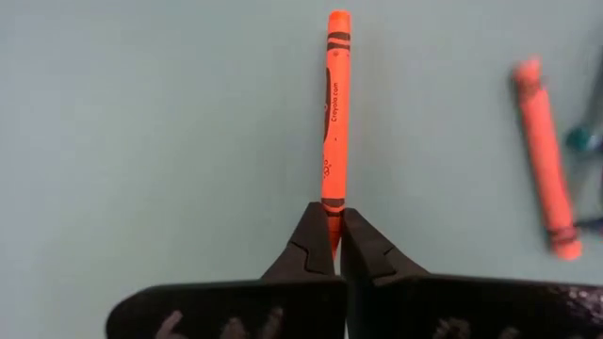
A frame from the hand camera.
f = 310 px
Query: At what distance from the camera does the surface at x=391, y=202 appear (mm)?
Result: About 127mm from the camera.
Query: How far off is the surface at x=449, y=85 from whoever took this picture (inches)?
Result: 5.1in.
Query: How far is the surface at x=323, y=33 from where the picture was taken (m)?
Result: 0.131m.
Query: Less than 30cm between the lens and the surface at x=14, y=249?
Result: Yes.
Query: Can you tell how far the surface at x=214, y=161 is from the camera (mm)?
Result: Approximately 127mm.
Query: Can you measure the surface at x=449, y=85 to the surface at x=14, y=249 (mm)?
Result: The distance is about 193mm.
